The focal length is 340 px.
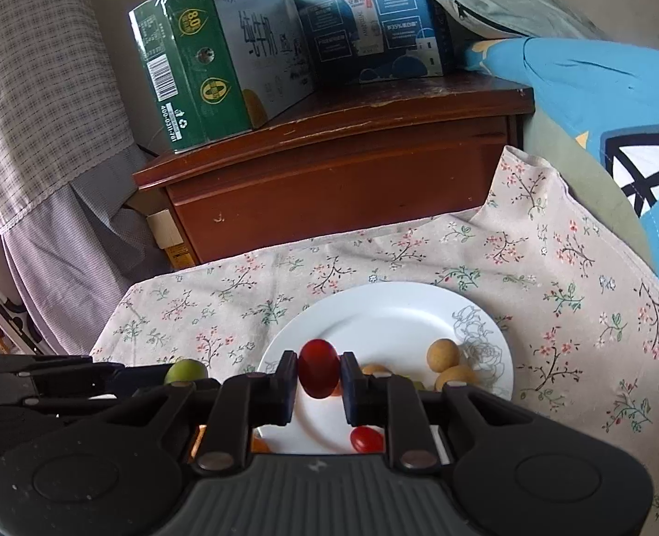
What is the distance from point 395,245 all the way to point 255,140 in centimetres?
20.3

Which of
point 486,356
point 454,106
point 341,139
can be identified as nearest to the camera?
point 486,356

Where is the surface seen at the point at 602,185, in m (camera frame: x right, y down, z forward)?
(0.221, -0.068, 0.207)

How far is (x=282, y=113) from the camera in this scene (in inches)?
16.08

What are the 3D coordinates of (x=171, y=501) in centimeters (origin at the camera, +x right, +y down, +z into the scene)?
(-2.5, 3.7, 4.1)

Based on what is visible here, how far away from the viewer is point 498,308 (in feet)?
0.954

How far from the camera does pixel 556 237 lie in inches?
11.09

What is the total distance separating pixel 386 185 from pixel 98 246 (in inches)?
20.12

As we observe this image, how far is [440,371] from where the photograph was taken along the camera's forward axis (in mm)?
238

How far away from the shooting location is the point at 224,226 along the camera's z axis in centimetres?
43.9

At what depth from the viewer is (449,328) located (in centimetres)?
28.0

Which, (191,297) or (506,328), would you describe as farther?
(191,297)

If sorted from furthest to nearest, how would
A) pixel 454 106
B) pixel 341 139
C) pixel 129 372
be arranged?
pixel 341 139
pixel 454 106
pixel 129 372

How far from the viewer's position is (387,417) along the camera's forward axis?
0.076 metres

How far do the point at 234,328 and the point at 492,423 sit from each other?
1.039ft

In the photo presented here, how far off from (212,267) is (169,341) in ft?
0.429

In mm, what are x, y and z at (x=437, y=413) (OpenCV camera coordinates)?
(30, 40, 86)

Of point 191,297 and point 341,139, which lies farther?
point 191,297

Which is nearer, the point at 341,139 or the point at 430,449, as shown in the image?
the point at 430,449

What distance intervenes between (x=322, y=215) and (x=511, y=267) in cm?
23.2

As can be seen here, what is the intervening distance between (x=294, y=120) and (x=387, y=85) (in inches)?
7.45

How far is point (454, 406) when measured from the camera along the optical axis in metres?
0.078

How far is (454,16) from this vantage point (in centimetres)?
37.2
